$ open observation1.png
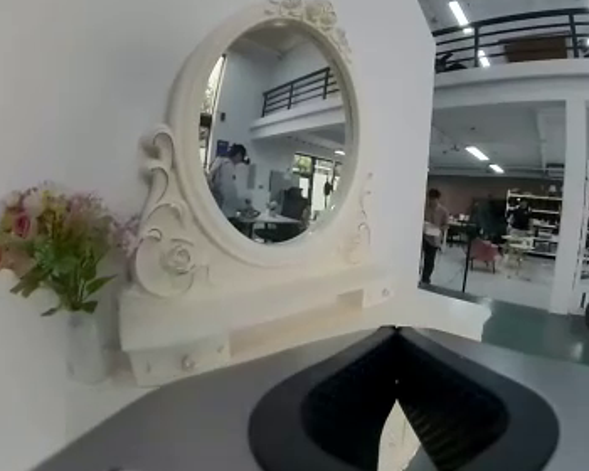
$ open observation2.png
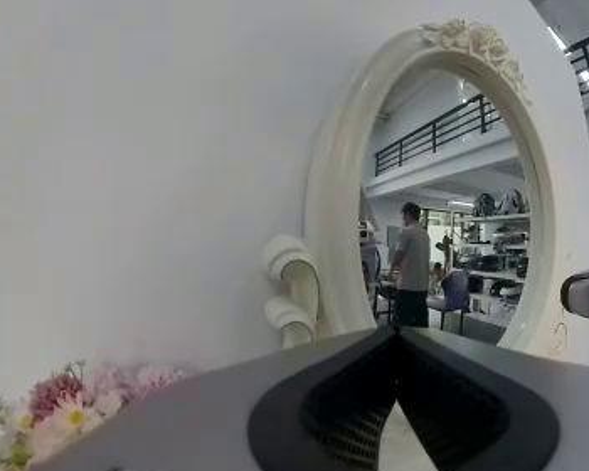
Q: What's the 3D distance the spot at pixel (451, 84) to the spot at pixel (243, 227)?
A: The 3D distance between the spot at pixel (451, 84) and the spot at pixel (243, 227) comes to 15 in.
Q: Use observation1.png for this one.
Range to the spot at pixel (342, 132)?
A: The camera is separated from the spot at pixel (342, 132) by 29 in.
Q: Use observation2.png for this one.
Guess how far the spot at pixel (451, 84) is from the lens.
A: From where the picture was taken, the spot at pixel (451, 84) is about 13 in away.
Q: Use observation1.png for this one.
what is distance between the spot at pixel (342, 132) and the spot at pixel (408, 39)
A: The vector from the spot at pixel (342, 132) to the spot at pixel (408, 39) has a length of 23 in.
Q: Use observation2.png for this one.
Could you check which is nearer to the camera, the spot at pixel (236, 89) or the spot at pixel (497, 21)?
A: When the spot at pixel (236, 89) and the spot at pixel (497, 21) are compared by distance to the camera, the closer is the spot at pixel (236, 89).
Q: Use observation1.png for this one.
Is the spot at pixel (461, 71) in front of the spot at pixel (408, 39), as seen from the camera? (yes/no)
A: no
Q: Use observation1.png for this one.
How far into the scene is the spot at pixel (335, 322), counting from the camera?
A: The distance between the camera and the spot at pixel (335, 322) comes out to 27 in.
